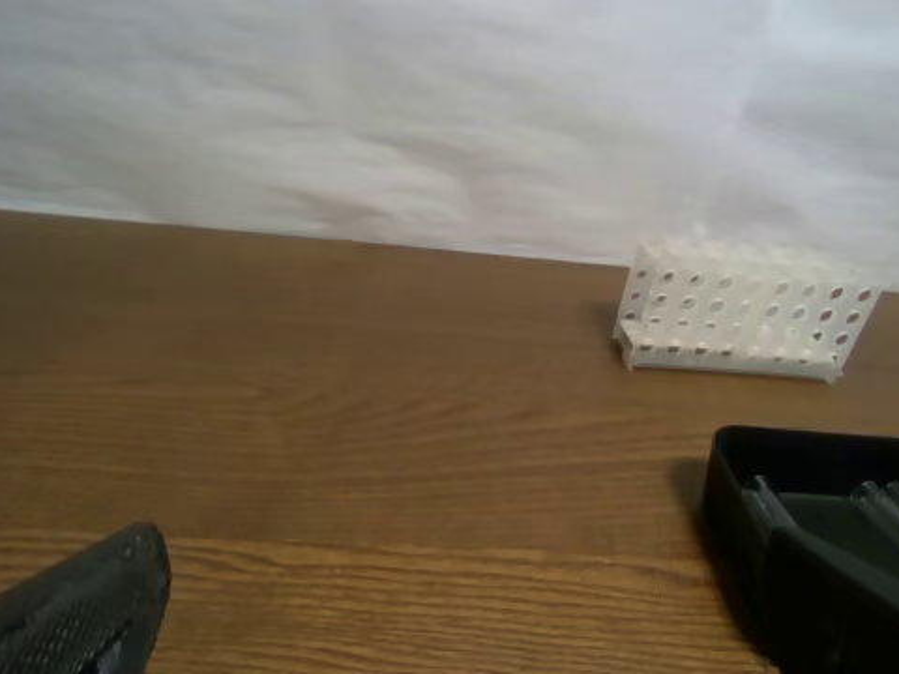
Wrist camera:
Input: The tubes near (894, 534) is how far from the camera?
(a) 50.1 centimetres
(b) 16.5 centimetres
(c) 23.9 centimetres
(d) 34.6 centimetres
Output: (d) 34.6 centimetres
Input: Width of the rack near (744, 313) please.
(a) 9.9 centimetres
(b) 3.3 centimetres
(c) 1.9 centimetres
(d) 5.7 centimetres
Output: (a) 9.9 centimetres
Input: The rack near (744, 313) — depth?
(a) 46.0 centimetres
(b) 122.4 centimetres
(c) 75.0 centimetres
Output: (a) 46.0 centimetres
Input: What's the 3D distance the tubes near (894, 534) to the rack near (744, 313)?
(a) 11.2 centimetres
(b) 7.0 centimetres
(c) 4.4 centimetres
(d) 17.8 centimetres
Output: (d) 17.8 centimetres
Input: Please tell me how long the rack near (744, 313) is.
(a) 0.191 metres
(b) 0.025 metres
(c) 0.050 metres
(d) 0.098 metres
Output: (a) 0.191 metres
